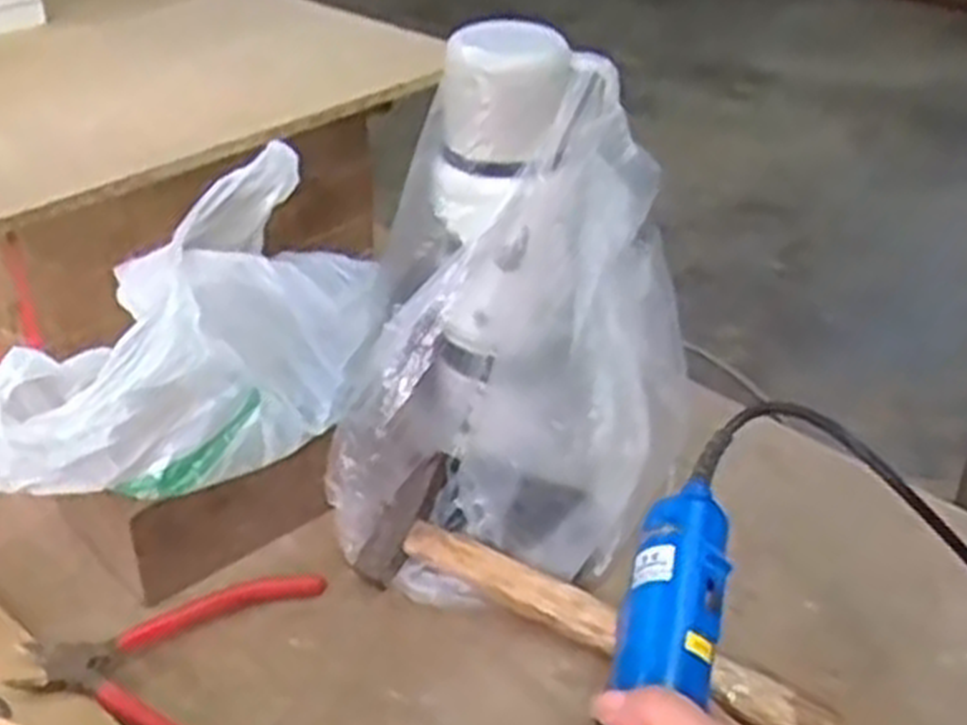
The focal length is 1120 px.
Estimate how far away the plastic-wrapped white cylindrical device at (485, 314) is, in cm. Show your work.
Edge pixels: (604, 57), (459, 605)
True span ≈ 28.1 cm
Apparent span = √((604 − 459)² + (605 − 57)²) = 567 px
Depth = focal length × true span / apparent span = 1120 × 28.1 / 567 = 55.5 cm
